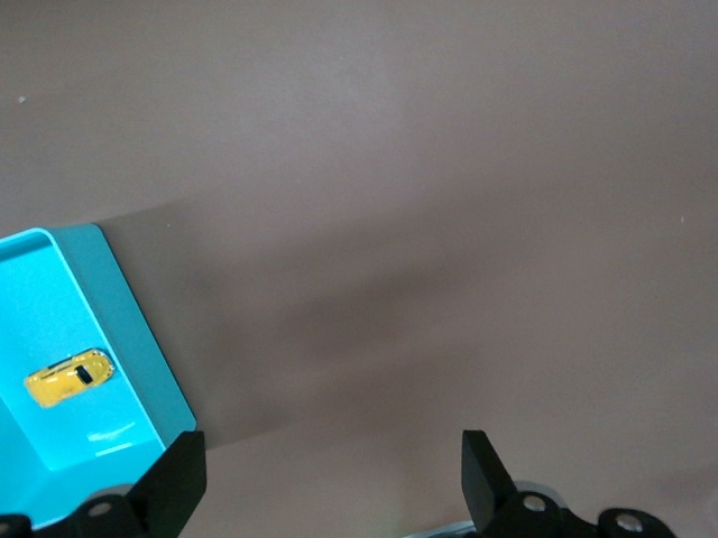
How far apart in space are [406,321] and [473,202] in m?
0.175

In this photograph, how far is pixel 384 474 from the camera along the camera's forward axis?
643 millimetres

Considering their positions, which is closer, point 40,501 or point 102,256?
point 102,256

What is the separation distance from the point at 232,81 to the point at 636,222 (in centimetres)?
52.4

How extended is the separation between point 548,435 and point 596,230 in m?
0.309

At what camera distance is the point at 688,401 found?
25.14 inches

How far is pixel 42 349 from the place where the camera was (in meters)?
0.558

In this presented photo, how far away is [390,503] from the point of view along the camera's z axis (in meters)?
0.659

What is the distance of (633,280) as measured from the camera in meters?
0.578

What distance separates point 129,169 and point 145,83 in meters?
0.098

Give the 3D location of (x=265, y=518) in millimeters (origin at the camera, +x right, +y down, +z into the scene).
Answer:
(-147, 371, 654)

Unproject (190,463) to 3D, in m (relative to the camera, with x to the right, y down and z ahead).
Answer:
(-0.055, 0.060, 0.137)

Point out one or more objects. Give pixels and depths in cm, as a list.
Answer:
- cyan tray (140, 342): 52.4 cm
- yellow beetle car (70, 379): 53.4 cm

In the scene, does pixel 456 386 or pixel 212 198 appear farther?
pixel 456 386

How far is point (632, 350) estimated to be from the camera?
60.9 centimetres

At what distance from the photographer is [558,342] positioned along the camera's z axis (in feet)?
1.961

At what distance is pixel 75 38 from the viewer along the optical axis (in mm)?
461

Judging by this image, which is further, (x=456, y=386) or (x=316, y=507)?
(x=316, y=507)
